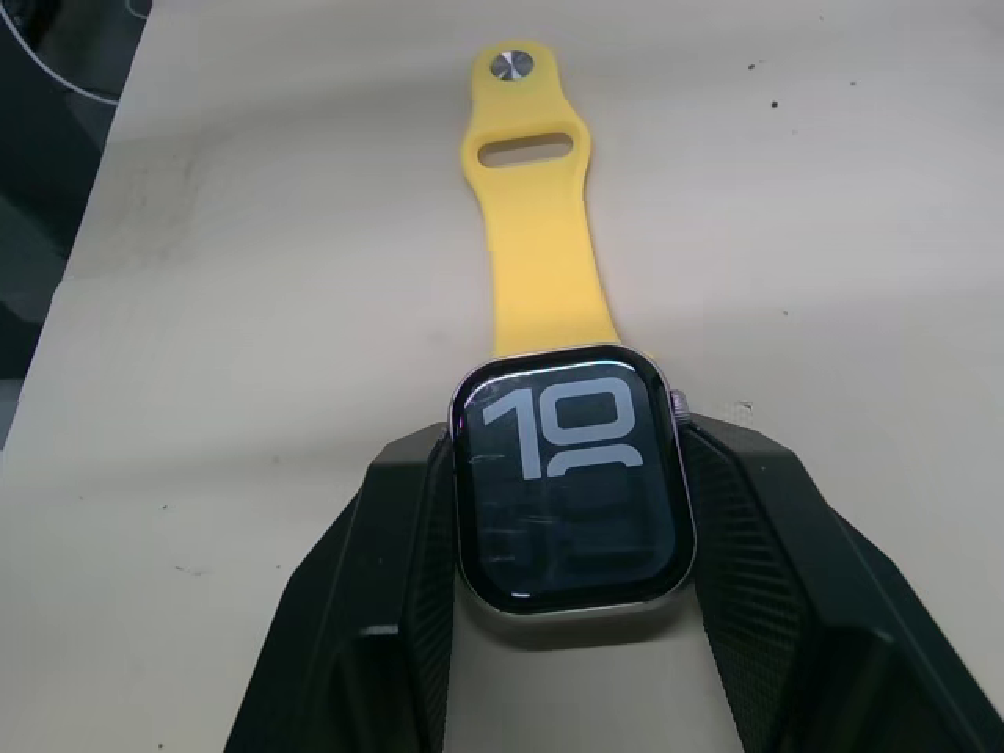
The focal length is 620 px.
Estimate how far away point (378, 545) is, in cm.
6.7
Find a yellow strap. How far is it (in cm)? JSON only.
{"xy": [549, 291], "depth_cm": 11.5}
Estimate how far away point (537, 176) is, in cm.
12.8
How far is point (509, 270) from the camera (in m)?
0.119
